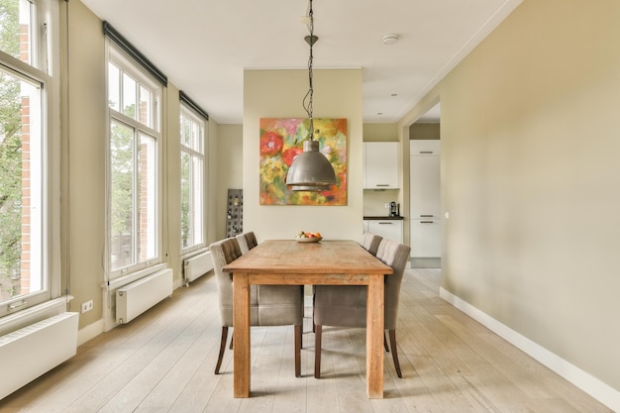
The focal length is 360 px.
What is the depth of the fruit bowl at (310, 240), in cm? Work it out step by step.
Edge pixels: (295, 239), (321, 239)
Real size ≈ 28.0 cm
Apparent size = 321 - 295 = 26 px
Distance = focal length · real size / apparent size = 360 · 28.0 / 26 = 387.7 cm
